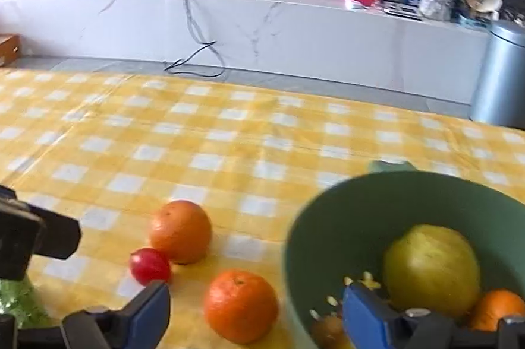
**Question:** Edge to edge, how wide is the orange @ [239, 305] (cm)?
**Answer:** 4.5

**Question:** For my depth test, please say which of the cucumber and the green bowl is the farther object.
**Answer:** green bowl

